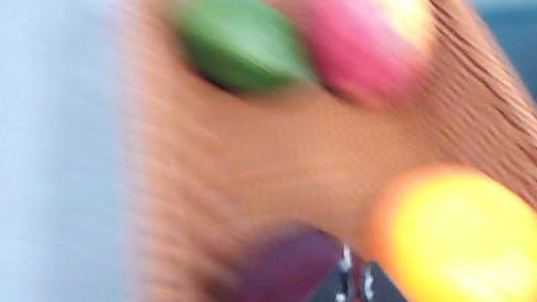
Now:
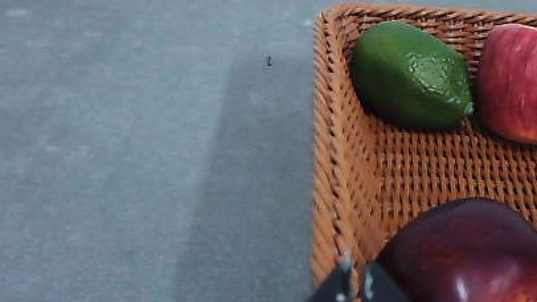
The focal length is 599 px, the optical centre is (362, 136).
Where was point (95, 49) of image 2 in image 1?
out of view
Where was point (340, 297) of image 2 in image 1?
on the gripper
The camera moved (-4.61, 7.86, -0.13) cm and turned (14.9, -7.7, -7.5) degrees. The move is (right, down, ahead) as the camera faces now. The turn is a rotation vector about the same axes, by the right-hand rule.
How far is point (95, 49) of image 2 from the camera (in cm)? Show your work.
In image 1: out of view, so can't triangulate
Depth by eye ~ 45.6 cm
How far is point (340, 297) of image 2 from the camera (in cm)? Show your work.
In image 1: it moves with the camera, so can't triangulate
Depth by eye ~ 10.8 cm
